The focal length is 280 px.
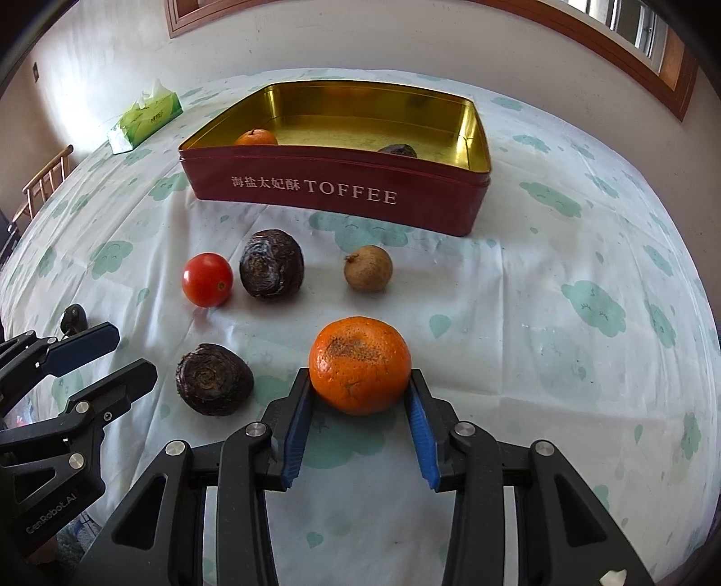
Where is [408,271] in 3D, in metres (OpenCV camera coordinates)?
(0.029, -0.020, 0.160)

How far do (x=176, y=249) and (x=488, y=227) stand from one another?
0.230 m

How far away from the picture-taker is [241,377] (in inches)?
4.52

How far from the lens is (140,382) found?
0.103 m

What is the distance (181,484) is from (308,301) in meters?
0.113

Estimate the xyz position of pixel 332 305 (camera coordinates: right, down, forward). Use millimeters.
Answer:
(-14, 0, 149)

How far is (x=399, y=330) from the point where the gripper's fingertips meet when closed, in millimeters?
33

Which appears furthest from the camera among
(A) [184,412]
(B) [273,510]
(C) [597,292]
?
(C) [597,292]

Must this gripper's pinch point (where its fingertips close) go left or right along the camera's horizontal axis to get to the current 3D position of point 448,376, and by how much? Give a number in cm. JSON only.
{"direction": "right", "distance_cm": 4.3}

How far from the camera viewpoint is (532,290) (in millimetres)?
154

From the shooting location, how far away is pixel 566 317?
145 millimetres

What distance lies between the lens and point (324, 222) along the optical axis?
18.2cm

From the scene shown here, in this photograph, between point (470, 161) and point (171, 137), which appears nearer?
point (470, 161)

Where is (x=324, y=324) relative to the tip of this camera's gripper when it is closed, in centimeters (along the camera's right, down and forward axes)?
(-1.9, -2.7, 1.4)

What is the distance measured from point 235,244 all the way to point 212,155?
0.238 feet

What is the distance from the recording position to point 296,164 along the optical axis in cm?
15.7

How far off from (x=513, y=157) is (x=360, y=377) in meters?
0.297

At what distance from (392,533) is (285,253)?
14.2cm

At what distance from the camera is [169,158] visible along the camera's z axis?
254 millimetres

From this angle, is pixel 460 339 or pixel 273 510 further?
pixel 460 339

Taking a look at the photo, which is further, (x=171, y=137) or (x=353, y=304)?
(x=171, y=137)

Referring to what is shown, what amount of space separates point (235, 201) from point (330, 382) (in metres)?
0.175

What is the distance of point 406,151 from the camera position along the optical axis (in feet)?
0.586

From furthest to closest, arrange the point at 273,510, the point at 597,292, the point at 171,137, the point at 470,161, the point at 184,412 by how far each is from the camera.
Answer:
1. the point at 171,137
2. the point at 470,161
3. the point at 597,292
4. the point at 184,412
5. the point at 273,510

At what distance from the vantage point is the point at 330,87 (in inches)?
9.58

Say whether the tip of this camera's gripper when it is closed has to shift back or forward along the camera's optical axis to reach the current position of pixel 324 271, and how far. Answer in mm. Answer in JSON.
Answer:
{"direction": "forward", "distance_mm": 31}

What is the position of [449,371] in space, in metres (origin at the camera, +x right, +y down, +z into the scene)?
(0.045, 0.032, 0.130)
